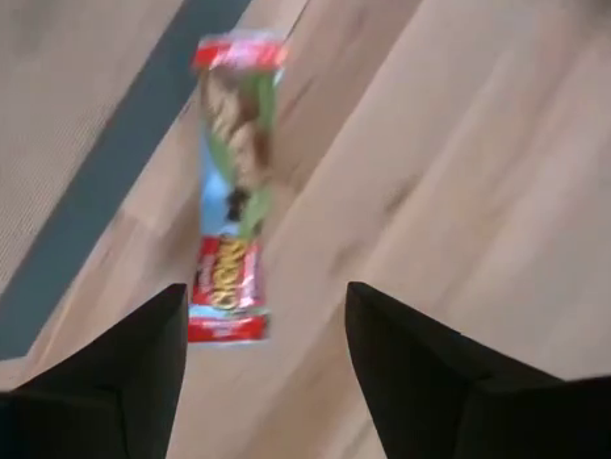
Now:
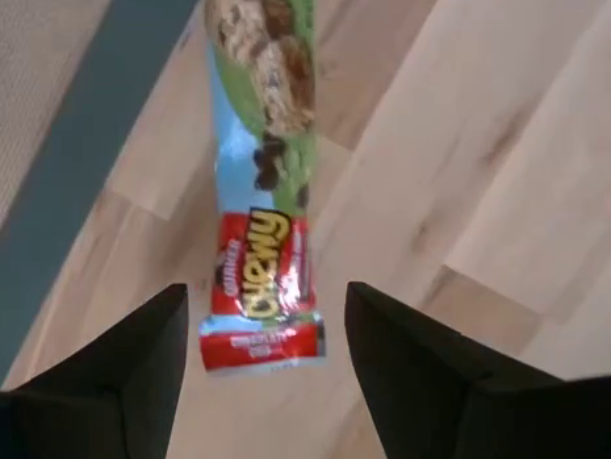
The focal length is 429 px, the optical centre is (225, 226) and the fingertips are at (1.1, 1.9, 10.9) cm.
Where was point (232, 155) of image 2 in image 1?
[212, 196]
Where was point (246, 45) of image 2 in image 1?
[227, 125]
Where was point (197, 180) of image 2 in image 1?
[187, 210]
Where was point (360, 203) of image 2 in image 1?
[297, 235]
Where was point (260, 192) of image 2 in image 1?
[229, 223]
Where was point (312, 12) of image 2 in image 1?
[273, 105]
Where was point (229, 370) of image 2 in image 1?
[199, 345]
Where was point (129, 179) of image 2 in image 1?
[138, 204]
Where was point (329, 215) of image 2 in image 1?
[275, 242]
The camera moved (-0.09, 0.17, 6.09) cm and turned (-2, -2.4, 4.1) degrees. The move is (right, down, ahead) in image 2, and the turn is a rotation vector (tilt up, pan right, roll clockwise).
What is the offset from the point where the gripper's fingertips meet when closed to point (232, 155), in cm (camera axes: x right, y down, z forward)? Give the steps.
Match in image 1: (212, 196)
Lens distortion: small
With the camera's turn undone = (212, 196) rotated by (2, 2.4, -4.1) degrees = (227, 181)
Parallax in y = 181 - 155 = 26 px
Pixels from centre = 181 - 226 = -45 px
Depth = (focal length * move down - pixels from centre * move ahead) / parallax = (429 * 0.17 - (-45) * 6.09) / 26 = (72.93 - (-274.05)) / 26 = 346.98 / 26 = 13.3 cm
Right of the camera = (x - centre x) * depth / focal length = (232 - 225) * 13.3 / 429 = 0.2 cm
Down from the camera = (y - centre y) * depth / focal length = (155 - 226) * 13.3 / 429 = -2.2 cm
Offset = (right, down, depth) - fingertips = (0.2, -2.2, 13.3) - (1.1, 1.9, 10.9) = (-0.9, -4.1, 2.4) cm
Is that point where the fingertips would close? no
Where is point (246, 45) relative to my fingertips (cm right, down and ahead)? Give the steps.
Match in image 1: (227, 125)
Lens distortion: small
With the camera's turn undone = (227, 125) rotated by (2, 2.4, -4.1) degrees = (237, 108)
Parallax in y = 108 - 45 = 63 px
Pixels from centre = 108 - 226 = -118 px
Depth = (focal length * move down - pixels from centre * move ahead) / parallax = (429 * 0.17 - (-118) * 6.09) / 63 = (72.93 - (-718.62)) / 63 = 791.55 / 63 = 12.6 cm
Right of the camera = (x - centre x) * depth / focal length = (246 - 225) * 12.6 / 429 = 0.6 cm
Down from the camera = (y - centre y) * depth / focal length = (45 - 226) * 12.6 / 429 = -5.3 cm
Offset = (right, down, depth) - fingertips = (0.6, -5.3, 12.6) - (1.1, 1.9, 10.9) = (-0.5, -7.2, 1.7) cm
Is that point where the fingertips would close? no
